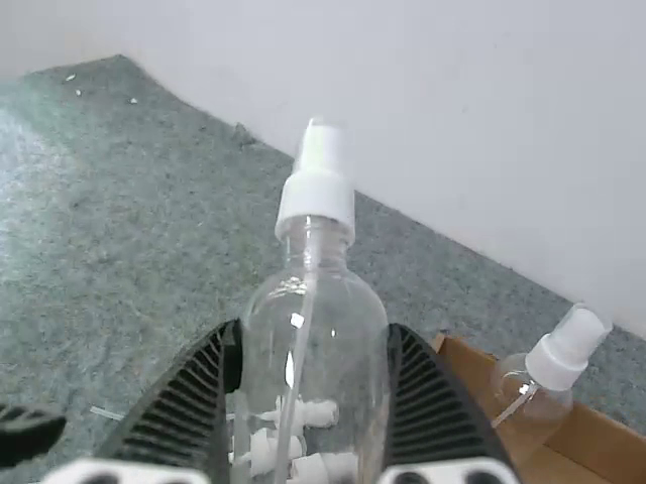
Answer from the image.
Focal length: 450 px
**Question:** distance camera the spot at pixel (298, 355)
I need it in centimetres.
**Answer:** roughly 12.3 cm

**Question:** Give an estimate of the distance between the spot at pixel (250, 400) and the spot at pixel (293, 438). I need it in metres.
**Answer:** roughly 0.015 m

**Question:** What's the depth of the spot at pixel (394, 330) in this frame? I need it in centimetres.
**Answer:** roughly 13.4 cm

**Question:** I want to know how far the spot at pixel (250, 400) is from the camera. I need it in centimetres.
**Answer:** roughly 12.2 cm

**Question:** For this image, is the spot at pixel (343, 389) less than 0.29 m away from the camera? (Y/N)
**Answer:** Y

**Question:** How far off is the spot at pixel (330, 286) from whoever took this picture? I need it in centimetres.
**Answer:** roughly 13.0 cm

